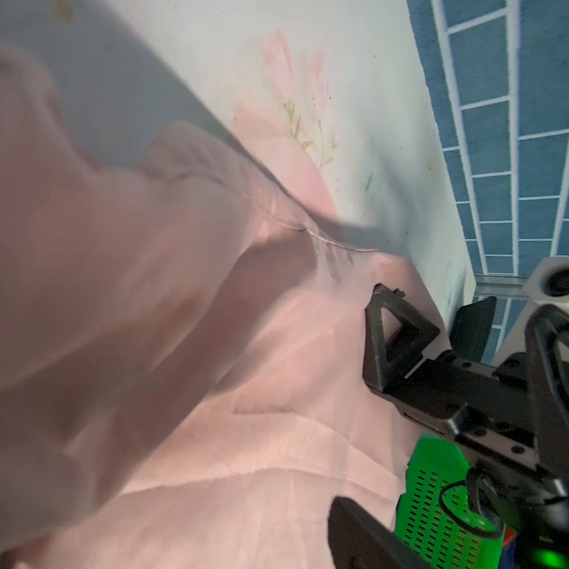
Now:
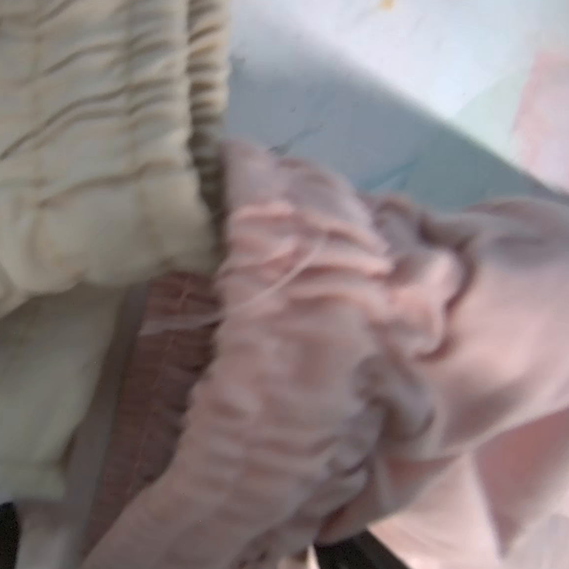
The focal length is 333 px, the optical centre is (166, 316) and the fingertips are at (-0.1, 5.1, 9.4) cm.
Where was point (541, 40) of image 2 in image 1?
[239, 95]
